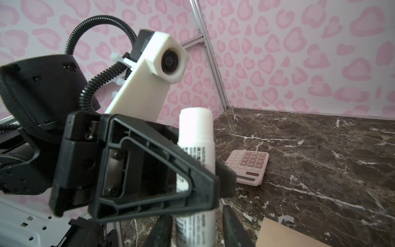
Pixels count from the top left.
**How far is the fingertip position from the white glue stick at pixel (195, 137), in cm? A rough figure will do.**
The white glue stick at pixel (195, 137) is 4 cm away.

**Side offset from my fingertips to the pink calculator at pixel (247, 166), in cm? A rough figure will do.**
Just about 15 cm right.

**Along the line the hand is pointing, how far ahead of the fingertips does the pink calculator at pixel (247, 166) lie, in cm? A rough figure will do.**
About 24 cm.

